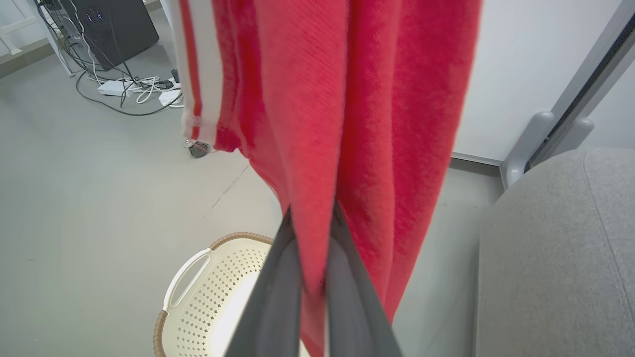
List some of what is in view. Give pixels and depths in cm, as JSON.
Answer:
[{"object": "grey post", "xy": [530, 139], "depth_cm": 56.8}]

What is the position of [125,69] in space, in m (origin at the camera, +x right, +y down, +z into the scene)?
(-1.170, -0.660, 1.445)

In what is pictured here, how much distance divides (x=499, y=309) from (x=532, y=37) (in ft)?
1.602

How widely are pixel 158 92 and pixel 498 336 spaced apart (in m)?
1.493

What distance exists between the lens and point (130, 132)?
98.0 cm

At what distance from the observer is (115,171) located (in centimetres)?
82.7

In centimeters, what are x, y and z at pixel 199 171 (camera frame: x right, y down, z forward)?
(-38.7, -1.8, 80.4)

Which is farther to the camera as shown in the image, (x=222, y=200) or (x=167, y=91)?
(x=167, y=91)

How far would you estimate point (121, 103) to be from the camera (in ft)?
3.687

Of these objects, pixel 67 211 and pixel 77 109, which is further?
pixel 77 109

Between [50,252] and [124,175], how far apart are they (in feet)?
0.957

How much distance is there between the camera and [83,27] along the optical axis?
3.973 ft

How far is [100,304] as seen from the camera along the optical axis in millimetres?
532

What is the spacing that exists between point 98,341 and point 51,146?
0.941 m

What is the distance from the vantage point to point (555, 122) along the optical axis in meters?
0.526

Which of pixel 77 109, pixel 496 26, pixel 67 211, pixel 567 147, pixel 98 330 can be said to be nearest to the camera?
pixel 496 26

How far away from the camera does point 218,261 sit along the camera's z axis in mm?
463

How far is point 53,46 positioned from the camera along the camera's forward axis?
53.33 inches
